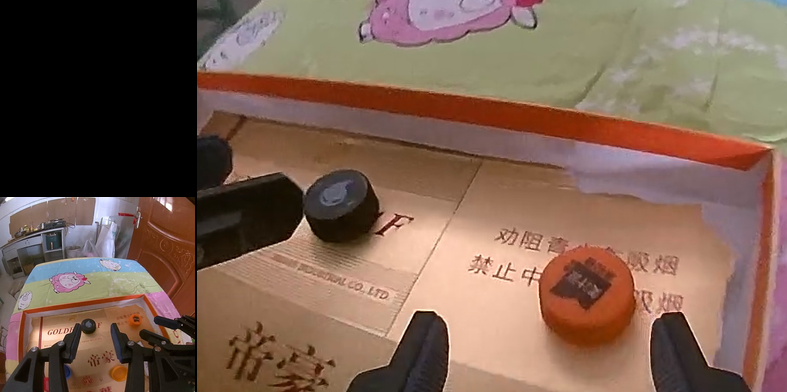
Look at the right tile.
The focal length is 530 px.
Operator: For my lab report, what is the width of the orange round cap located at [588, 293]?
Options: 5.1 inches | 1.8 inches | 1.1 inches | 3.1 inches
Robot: 1.1 inches
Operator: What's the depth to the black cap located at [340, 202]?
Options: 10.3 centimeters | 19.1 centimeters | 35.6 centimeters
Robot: 19.1 centimeters
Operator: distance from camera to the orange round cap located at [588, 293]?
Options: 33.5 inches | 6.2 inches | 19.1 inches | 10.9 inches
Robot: 6.2 inches
